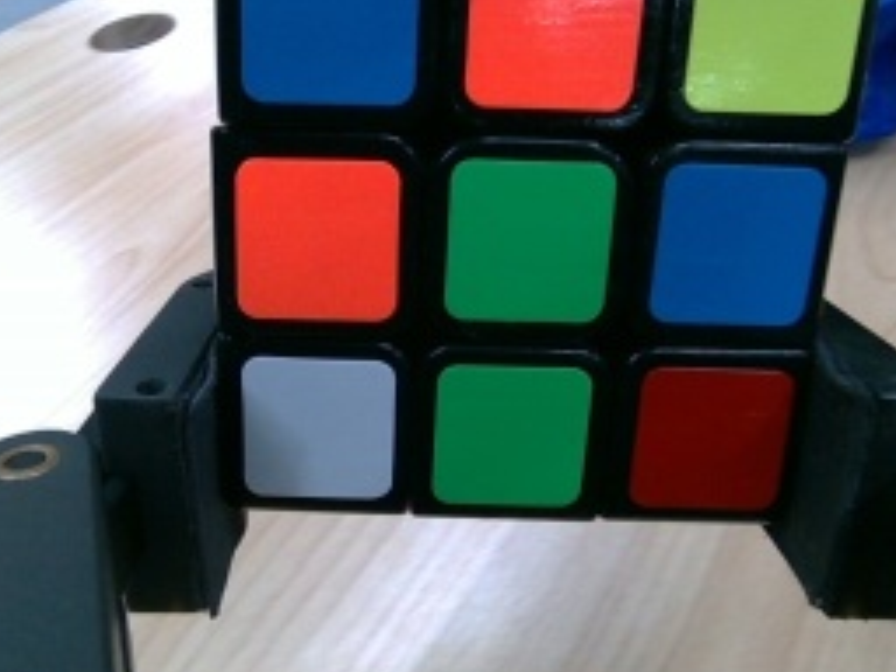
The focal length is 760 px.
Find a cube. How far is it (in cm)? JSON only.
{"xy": [519, 215], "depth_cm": 7.8}
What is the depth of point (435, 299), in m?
0.080
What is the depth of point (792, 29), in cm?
7.3
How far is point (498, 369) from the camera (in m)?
0.081
